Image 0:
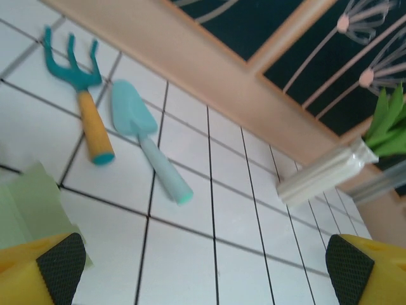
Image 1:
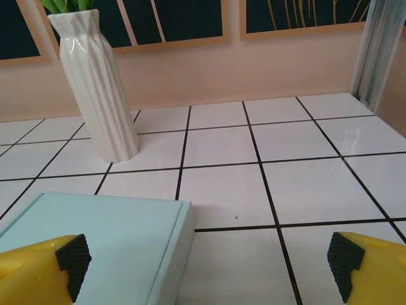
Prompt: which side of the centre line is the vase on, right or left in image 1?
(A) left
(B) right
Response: A

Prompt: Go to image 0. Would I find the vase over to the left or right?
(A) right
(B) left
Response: A

